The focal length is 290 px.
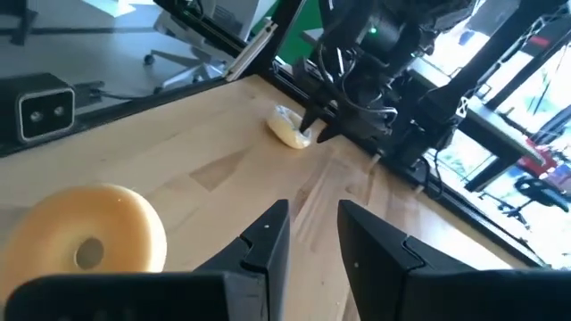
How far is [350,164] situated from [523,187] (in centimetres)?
333.6

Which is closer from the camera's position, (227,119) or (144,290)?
(144,290)

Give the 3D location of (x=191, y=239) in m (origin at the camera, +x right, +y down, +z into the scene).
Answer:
(-0.088, 0.068, 0.254)

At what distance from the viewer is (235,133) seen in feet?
1.34

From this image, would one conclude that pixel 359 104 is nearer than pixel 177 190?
No

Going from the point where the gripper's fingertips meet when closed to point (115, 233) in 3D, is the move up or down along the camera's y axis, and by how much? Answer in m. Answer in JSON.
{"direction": "down", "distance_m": 0.024}

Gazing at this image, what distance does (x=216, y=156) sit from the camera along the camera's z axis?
35.3cm

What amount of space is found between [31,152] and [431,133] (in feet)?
1.90

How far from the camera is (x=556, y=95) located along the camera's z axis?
265.9 cm

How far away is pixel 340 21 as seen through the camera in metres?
0.33

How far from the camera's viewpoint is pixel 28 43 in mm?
1552

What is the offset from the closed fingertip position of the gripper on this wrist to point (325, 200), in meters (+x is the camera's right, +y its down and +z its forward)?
(0.035, 0.034, 0.287)

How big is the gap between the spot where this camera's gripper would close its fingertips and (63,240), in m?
0.16

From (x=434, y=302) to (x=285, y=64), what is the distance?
658 mm

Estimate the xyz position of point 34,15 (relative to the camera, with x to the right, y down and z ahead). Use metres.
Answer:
(-1.580, -0.896, 1.758)

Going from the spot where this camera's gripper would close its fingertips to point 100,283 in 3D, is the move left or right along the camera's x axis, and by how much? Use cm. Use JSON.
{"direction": "left", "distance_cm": 3.3}

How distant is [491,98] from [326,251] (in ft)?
4.06

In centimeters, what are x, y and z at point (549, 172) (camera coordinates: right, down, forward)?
(172.1, 7.3, 191.5)

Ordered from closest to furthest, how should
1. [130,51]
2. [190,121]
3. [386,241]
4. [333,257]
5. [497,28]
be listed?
1. [386,241]
2. [333,257]
3. [190,121]
4. [497,28]
5. [130,51]

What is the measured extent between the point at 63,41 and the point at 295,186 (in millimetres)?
2052

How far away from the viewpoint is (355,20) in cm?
32.4

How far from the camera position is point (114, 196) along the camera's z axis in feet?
0.59

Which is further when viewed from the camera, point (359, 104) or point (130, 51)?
point (130, 51)

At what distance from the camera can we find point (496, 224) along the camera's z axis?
0.60 metres

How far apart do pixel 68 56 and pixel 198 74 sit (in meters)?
0.74

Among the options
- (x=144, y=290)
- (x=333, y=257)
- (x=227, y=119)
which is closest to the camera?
(x=144, y=290)

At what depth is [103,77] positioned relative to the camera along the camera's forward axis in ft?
5.39
